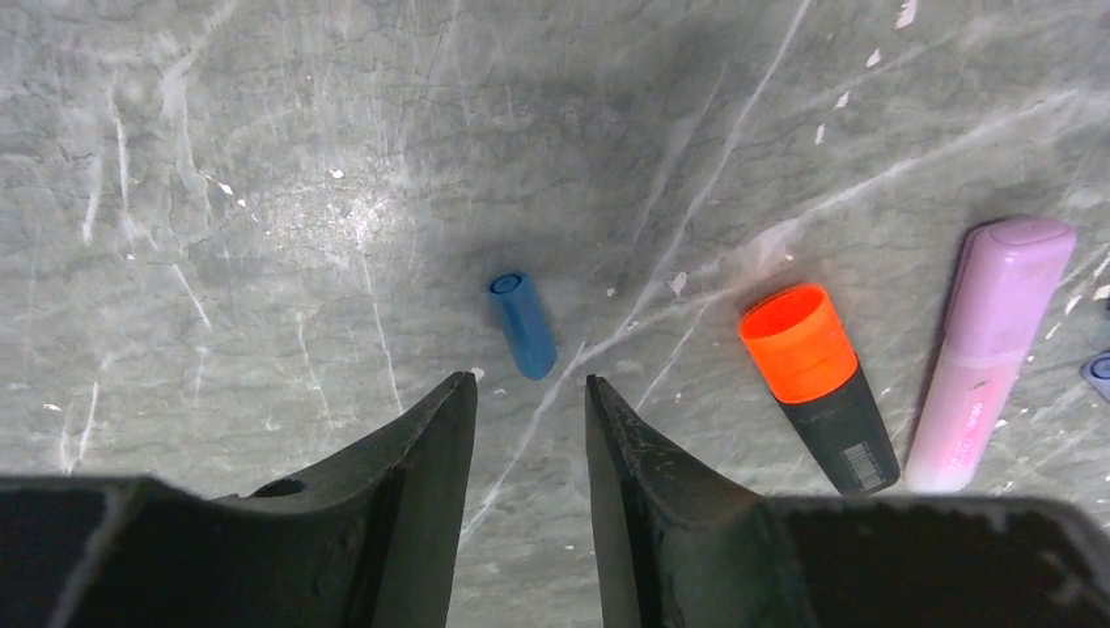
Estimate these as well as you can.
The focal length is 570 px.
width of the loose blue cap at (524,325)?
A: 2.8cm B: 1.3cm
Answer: B
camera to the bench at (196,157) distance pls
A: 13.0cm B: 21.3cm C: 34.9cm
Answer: A
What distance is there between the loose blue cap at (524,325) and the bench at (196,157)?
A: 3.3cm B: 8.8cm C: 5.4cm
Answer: B
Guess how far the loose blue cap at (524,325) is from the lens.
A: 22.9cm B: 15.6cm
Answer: B
